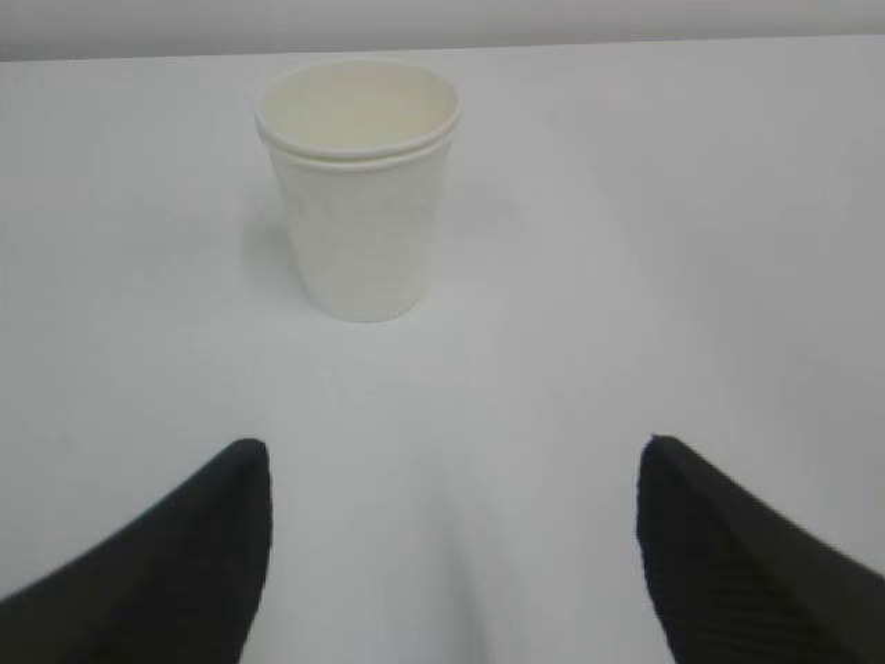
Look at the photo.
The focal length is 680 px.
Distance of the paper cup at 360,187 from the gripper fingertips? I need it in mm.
Something like 130 millimeters.

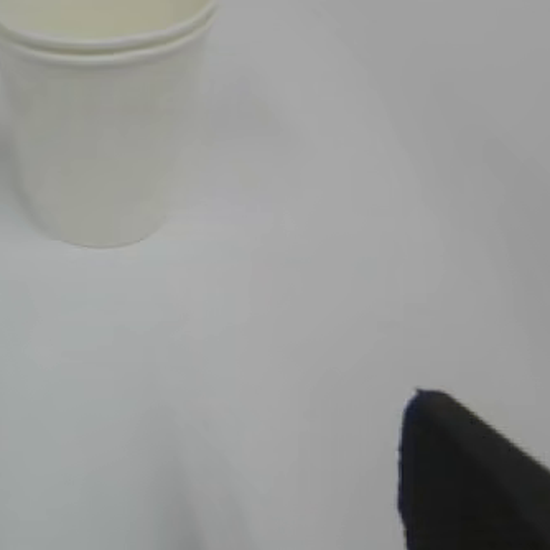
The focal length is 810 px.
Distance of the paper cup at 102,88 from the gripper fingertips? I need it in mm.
Something like 131 millimeters.

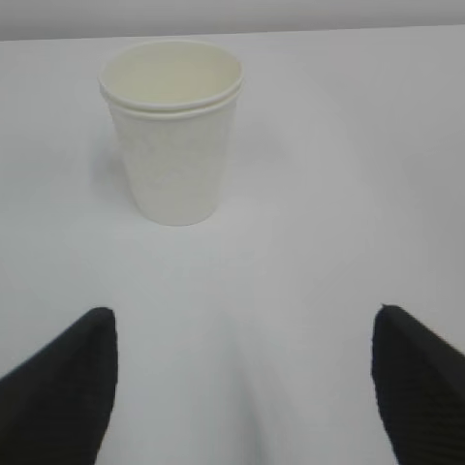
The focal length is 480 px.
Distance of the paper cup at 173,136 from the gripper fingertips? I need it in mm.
Something like 132 millimeters.

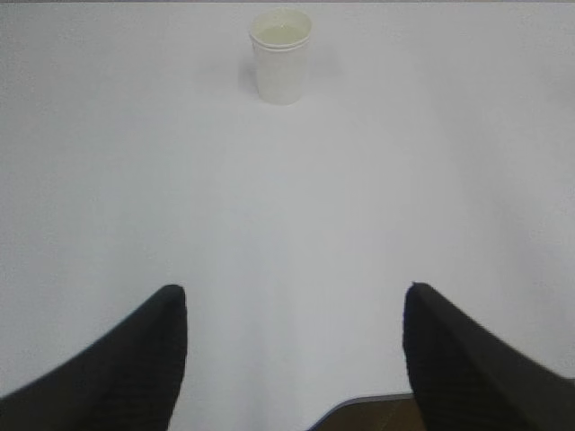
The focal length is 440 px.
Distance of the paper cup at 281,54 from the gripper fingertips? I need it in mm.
Something like 394 millimeters.

